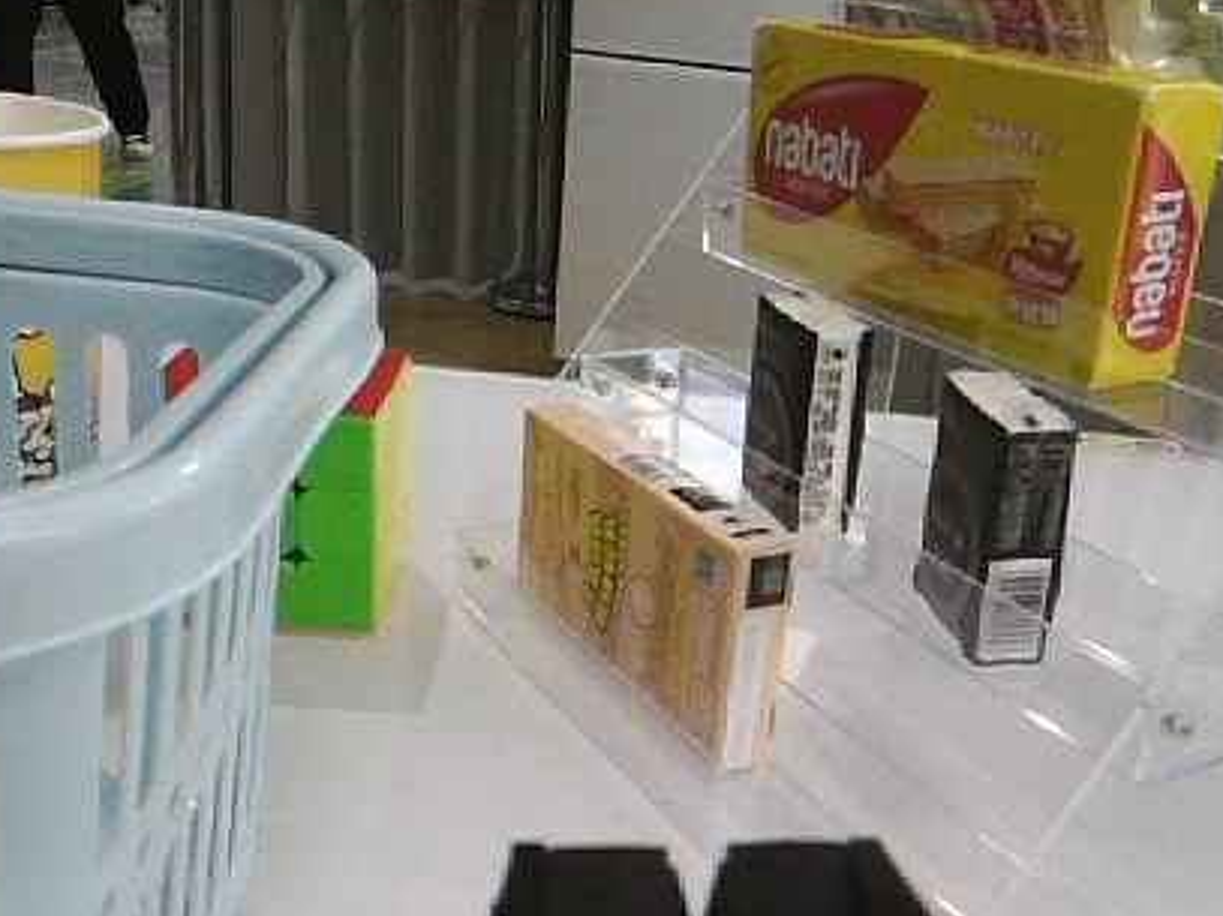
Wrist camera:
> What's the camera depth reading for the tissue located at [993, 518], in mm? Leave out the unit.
414
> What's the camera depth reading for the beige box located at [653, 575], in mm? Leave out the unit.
513
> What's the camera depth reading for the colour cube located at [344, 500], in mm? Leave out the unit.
560
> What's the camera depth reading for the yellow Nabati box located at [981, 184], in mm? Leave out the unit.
479
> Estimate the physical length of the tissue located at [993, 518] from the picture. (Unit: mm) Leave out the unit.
86
